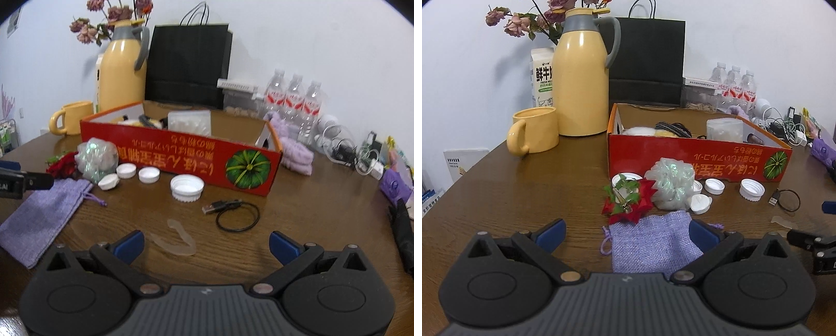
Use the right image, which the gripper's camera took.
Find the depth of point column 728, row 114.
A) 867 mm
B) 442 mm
B

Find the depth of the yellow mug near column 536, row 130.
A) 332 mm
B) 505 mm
A

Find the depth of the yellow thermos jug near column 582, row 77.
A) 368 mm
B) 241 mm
A

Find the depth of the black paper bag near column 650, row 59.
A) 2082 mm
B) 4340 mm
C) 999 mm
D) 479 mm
D

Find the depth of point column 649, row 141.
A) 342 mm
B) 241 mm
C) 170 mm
B

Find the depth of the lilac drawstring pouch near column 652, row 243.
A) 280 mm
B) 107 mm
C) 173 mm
C

